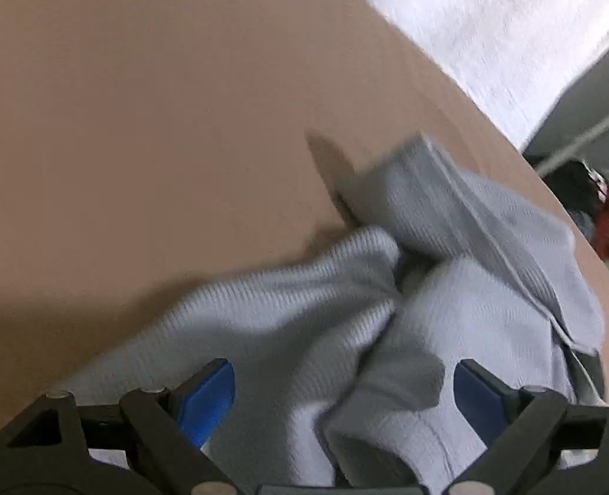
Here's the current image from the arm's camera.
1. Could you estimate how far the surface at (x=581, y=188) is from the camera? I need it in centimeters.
93.9 centimeters.
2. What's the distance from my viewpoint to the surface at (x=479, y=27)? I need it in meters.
I'd say 0.638 meters.
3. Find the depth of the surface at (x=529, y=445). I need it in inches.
It's 2.8 inches away.
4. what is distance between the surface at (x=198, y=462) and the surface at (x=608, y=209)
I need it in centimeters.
Around 117.1 centimeters, point to point.
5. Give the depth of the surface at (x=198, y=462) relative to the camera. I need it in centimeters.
Around 7.2 centimeters.
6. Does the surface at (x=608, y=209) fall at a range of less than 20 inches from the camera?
no
